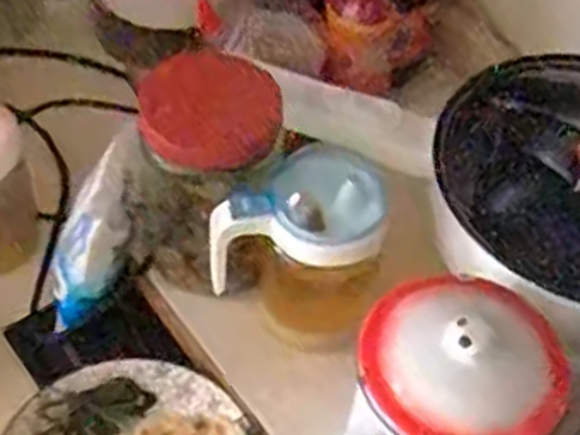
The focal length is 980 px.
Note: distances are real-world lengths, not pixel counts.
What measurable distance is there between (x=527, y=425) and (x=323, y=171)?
0.677ft

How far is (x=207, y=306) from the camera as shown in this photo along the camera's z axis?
714mm

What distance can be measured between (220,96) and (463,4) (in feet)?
1.131

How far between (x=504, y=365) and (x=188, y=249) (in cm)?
26.6

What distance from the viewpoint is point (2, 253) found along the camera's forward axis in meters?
0.792

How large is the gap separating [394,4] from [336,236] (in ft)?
0.992

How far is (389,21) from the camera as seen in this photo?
2.799 feet

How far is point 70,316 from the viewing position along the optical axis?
2.411 feet

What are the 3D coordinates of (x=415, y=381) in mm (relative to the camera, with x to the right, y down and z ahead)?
(71, 93, 553)

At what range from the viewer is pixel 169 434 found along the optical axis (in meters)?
0.694

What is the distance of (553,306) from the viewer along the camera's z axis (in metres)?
0.634

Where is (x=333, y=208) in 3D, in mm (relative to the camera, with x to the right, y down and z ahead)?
(28, -5, 632)

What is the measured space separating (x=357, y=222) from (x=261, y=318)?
119 mm

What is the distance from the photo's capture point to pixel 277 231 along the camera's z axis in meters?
0.636

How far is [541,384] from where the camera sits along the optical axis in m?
0.543

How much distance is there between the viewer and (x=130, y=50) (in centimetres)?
99.3

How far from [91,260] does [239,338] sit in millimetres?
122

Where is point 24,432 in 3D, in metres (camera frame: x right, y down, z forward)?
(-0.183, 0.149, 0.677)
